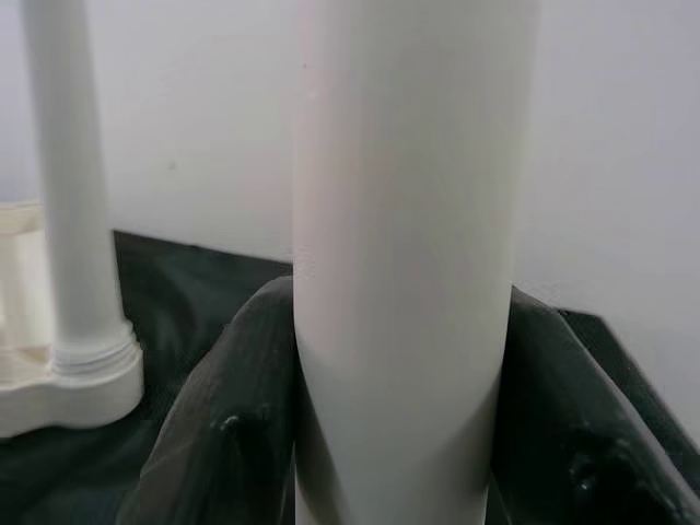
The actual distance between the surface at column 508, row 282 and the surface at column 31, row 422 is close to 29.6 centimetres.
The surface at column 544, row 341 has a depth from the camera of 6.4 centimetres.
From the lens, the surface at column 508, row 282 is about 6.6 centimetres away.
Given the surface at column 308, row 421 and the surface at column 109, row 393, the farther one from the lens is the surface at column 109, row 393.
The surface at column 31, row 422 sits 25.6 centimetres from the camera.
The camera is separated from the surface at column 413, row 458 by 6.4 centimetres.
